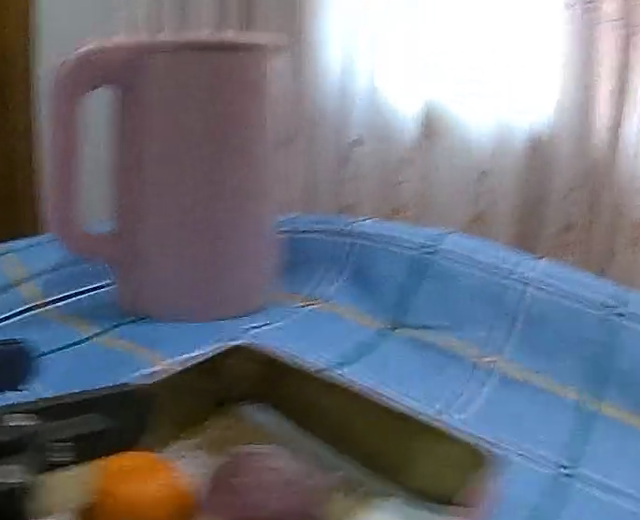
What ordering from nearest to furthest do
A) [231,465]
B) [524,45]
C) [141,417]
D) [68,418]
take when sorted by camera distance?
[68,418]
[141,417]
[231,465]
[524,45]

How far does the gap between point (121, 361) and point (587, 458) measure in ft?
0.949

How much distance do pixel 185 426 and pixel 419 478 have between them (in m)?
0.117

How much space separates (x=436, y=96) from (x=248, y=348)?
1.059m

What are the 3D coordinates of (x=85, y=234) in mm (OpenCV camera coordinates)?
(-168, -24, 394)

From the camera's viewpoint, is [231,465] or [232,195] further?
[232,195]

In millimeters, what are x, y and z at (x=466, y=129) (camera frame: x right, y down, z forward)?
(327, -300, 1236)

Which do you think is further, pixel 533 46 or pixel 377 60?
pixel 533 46

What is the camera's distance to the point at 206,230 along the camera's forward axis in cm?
41.1

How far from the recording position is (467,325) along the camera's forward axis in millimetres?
407

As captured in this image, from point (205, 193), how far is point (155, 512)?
26.1 centimetres

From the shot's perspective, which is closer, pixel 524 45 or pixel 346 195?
pixel 346 195

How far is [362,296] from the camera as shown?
0.457 metres

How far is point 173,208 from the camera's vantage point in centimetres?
40.3

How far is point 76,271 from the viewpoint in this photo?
1.514 ft

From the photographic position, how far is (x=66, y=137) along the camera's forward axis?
1.186 ft

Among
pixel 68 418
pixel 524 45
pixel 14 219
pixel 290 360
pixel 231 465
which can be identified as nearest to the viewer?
pixel 68 418

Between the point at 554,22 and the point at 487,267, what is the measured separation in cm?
112.0

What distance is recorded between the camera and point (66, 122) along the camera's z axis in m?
0.359

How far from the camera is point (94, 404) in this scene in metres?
0.138

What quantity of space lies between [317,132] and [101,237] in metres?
0.746

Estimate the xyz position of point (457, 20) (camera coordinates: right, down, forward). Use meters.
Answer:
(0.304, -0.533, 1.155)

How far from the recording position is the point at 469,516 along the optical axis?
0.177 metres
